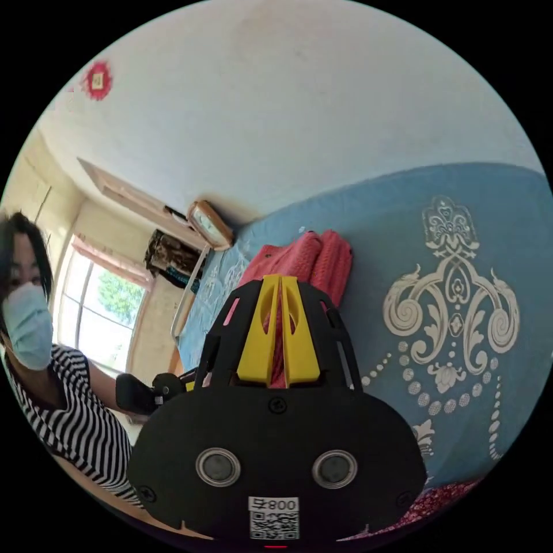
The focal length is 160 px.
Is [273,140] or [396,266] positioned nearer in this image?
[396,266]

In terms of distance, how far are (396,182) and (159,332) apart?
12.075 feet

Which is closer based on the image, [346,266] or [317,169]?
[346,266]

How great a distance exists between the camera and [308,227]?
44.0cm

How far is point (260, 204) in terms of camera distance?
0.656 metres

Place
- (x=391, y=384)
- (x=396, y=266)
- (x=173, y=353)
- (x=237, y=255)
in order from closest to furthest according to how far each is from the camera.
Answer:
(x=391, y=384) < (x=396, y=266) < (x=237, y=255) < (x=173, y=353)

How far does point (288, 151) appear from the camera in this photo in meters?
0.363

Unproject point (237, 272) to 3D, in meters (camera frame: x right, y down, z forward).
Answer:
(-0.184, -0.041, 0.698)

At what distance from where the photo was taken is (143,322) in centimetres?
236.5

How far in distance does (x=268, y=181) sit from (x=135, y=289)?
3351 mm

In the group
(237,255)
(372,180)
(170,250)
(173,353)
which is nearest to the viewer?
(372,180)

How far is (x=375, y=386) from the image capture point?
181 mm

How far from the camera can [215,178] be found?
22.58 inches

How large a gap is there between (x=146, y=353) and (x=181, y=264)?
7.122 feet

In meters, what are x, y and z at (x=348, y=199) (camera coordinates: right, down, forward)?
(0.181, -0.211, 0.363)

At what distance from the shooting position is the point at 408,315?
0.188 meters

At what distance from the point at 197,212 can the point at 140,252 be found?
2517 millimetres

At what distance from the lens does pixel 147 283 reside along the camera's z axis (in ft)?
7.809

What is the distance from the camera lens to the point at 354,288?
27.5 centimetres

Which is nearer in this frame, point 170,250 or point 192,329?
point 192,329

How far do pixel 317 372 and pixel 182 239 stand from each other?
2.376 meters

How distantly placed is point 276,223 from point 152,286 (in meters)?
2.973

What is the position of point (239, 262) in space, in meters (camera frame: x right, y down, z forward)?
(-0.180, -0.084, 0.721)
